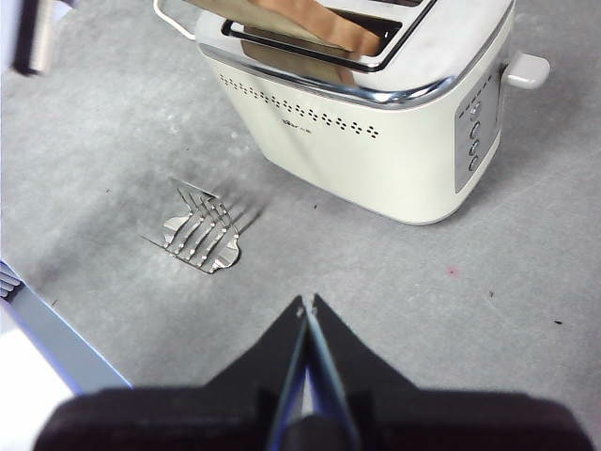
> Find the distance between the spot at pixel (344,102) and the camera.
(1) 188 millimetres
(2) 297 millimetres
2
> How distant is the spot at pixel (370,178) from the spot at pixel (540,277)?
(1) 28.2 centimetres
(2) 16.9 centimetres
2
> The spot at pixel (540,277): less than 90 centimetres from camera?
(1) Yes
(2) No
1
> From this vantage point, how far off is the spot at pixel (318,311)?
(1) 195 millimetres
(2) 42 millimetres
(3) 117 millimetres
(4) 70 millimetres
3
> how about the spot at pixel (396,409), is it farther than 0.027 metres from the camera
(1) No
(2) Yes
2
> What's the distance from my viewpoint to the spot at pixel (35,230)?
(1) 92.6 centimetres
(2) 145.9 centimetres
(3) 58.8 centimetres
3
